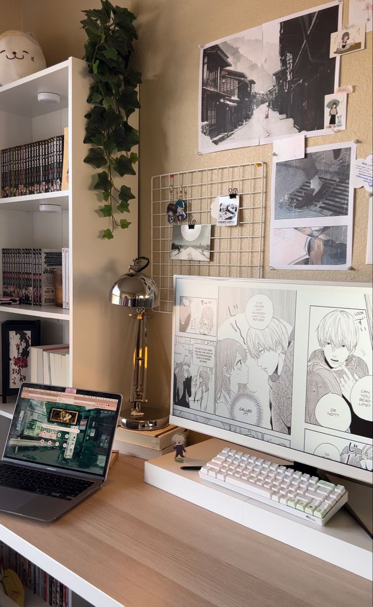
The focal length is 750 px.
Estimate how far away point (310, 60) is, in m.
1.697
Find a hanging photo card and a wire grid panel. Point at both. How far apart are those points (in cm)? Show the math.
Hanging photo card: at (190, 242), depth ≈ 195.2 cm
Wire grid panel: at (224, 238), depth ≈ 188.8 cm
Difference in the image plane ≈ 8.4 cm
Depth difference = 195.2 - 188.8 = 6.4 cm
Distance = √(difference in the image plane² + depth difference²) = √(8.4² + 6.4²) = 10.6 cm
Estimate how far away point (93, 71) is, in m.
1.888
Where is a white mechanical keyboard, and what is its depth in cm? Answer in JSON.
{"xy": [275, 485], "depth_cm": 156.0}
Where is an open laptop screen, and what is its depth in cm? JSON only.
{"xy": [63, 427], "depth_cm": 182.1}
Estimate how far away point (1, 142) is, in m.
2.253
